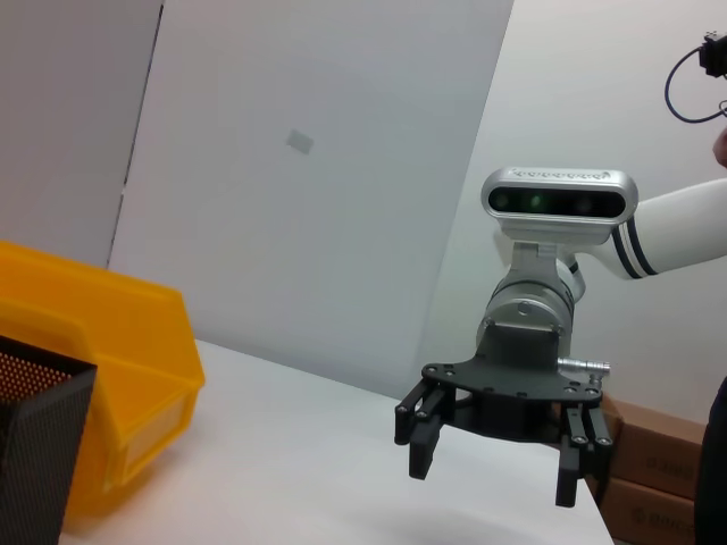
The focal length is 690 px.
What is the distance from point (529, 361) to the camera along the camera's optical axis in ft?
1.390

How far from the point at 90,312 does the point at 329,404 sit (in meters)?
0.294

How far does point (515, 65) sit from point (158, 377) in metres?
1.885

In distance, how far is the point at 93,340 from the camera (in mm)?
512

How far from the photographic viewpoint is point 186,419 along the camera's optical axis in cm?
50.1

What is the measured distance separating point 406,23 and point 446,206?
0.708 feet

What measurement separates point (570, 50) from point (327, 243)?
5.254 ft

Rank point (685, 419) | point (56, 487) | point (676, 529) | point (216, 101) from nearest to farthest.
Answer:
point (56, 487) → point (216, 101) → point (676, 529) → point (685, 419)

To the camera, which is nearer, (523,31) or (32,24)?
(32,24)

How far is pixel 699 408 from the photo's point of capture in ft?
7.841

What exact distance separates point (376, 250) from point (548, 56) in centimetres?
154.9

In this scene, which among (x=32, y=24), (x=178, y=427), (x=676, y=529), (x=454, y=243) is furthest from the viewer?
(x=676, y=529)

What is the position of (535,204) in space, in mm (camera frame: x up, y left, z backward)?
(45, -114, -439)

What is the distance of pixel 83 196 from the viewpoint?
0.764m

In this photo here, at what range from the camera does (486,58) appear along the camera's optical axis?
0.802 metres

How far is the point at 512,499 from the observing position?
611mm

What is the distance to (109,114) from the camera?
0.771m

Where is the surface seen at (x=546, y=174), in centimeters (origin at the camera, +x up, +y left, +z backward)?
(6.5, -12.2, -44.1)

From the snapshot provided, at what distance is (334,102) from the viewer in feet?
2.690

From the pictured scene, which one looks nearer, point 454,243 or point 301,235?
point 301,235

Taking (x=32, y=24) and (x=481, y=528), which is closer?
(x=481, y=528)

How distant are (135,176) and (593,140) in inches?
65.91

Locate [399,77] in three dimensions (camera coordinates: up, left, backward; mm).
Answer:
(232, -51, -811)
